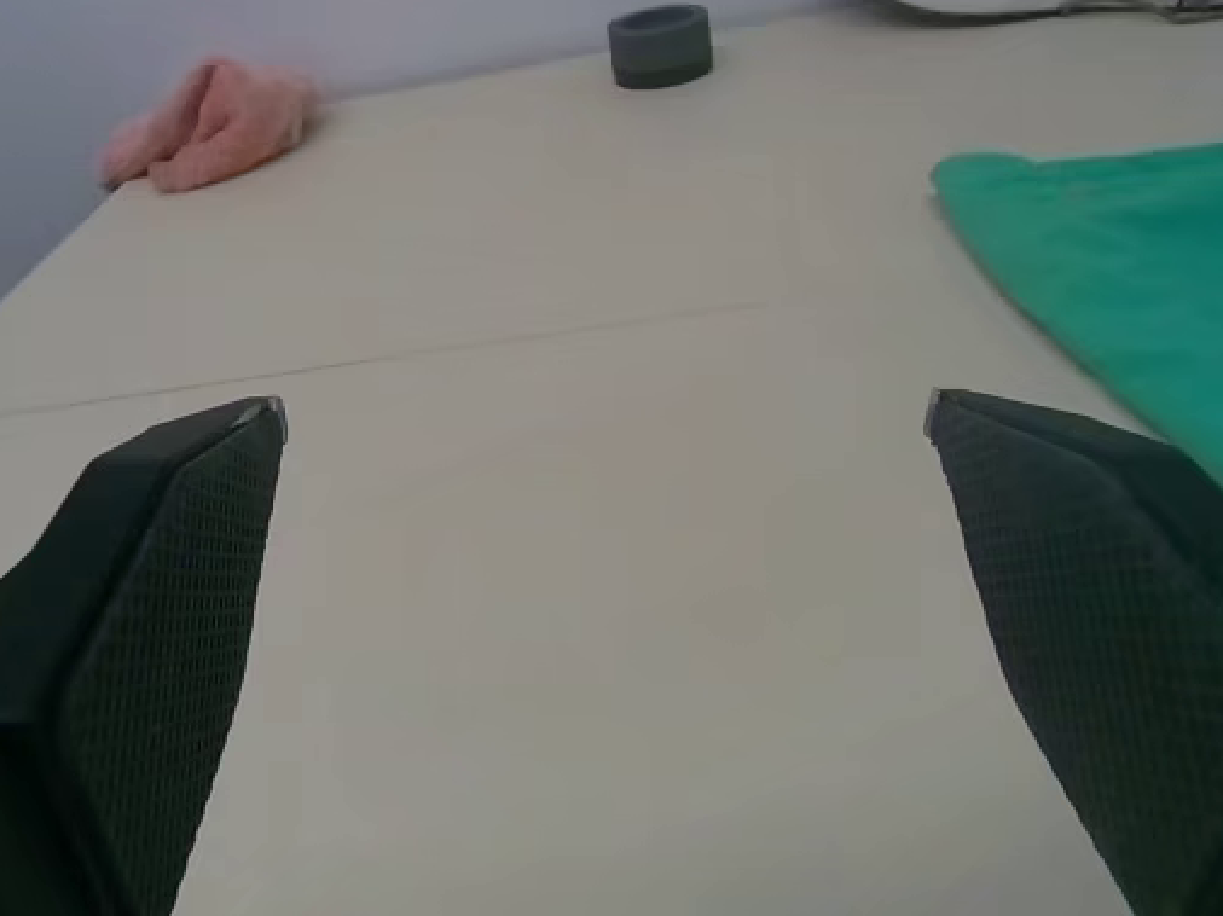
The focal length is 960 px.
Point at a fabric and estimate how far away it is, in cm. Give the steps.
Location: (230, 117)
Edges: (99, 173), (308, 78)
Span in the image = √((308 − 99)² + (173 − 78)²) = 230 px
Real span ≈ 15.2 cm
Depth = focal length × real span ÷ span in the image = 960 × 15.2 ÷ 230 = 63.4 cm
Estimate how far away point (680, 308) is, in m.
0.347
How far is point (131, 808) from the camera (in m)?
0.064
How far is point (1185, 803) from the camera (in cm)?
6.4
